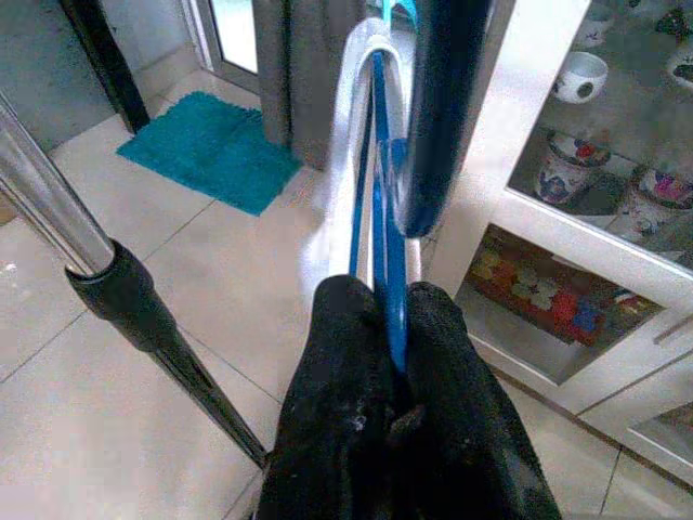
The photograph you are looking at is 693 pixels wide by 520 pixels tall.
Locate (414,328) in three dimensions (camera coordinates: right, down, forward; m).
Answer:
(0.011, 0.012, 0.074)

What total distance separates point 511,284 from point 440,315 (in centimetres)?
74.2

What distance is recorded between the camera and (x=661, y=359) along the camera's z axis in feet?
1.922

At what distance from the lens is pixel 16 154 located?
0.136 m

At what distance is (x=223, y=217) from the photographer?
1092 millimetres

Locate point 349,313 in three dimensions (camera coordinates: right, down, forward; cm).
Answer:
(0.0, 1.0, 7.5)

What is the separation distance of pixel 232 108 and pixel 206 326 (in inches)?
28.17

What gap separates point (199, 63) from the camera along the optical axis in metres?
1.422

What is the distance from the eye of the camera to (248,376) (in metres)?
0.878

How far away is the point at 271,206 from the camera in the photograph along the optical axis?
1117mm

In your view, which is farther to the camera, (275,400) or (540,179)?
(275,400)

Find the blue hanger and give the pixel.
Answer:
(381, 217)

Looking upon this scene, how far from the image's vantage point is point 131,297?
0.207 meters

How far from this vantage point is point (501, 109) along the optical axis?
0.467 meters

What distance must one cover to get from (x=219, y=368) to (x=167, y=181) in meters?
0.553

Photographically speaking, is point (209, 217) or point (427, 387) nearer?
point (427, 387)

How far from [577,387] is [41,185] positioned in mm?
815

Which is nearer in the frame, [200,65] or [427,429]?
[427,429]
